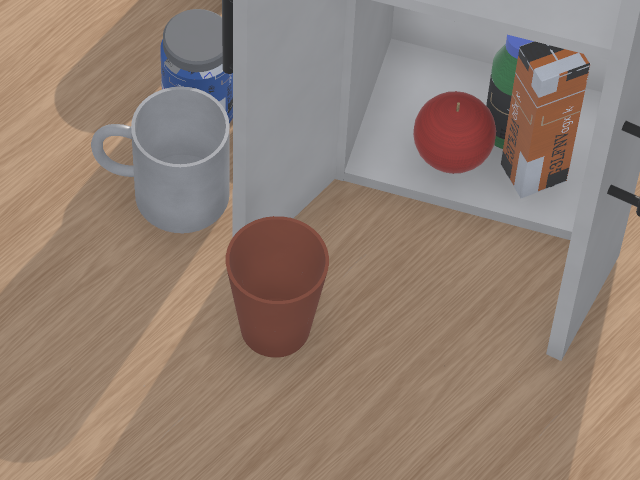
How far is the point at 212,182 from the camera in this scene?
6.978ft

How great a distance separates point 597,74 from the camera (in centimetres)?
223.3

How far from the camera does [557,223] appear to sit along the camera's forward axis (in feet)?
7.139

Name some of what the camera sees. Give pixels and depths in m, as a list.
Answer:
- cup (276, 274): 2.113 m
- box (543, 116): 2.089 m

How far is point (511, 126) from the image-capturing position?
2146 millimetres

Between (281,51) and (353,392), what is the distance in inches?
12.35

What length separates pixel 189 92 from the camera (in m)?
2.134

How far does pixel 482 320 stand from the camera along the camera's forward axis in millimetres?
2137

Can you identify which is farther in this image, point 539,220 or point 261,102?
point 539,220

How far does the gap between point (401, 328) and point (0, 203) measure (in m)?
0.365

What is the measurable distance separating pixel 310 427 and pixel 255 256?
0.148 m

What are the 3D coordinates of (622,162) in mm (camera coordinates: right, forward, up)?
(233, 1946, 60)

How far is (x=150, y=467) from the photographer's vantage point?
2.054 meters

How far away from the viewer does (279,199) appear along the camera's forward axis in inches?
83.89

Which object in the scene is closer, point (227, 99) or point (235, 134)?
point (235, 134)

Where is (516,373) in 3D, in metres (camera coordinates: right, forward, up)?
(0.164, 2.111, -0.111)

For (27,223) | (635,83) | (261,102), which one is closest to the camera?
(635,83)

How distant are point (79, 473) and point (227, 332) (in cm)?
17.8
